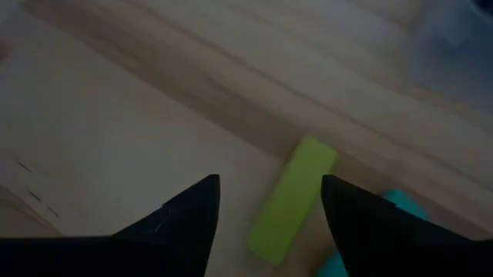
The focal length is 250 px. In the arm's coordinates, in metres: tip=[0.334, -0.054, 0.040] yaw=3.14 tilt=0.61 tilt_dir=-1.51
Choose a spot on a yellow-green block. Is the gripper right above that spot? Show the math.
Yellow-green block: pixel (288, 206)
Spot straight below the gripper: (268, 188)
Offset right in the image ≈ 0.011 m
Offset up in the image ≈ -0.011 m
Image right, in the arm's axes = (cos(yaw), sin(yaw)) = (cos(3.14), sin(3.14)) = (-1.000, 0.002)
Image up, in the arm's axes = (-sin(yaw), cos(yaw)) = (-0.002, -1.000)
Move = offset right × image right + offset up × image up = 0.011 × (-1.000, 0.002) + (-0.011) × (-0.002, -1.000) = (-0.011, 0.011) m
Goal = tip + move = (0.334, -0.054) + (-0.011, 0.011) = (0.323, -0.043) m
Length of the move = √((-0.011)² + 0.011²) = 0.016 m
Lined up (within 0.02 m)? 0.016 < 0.02, so yes
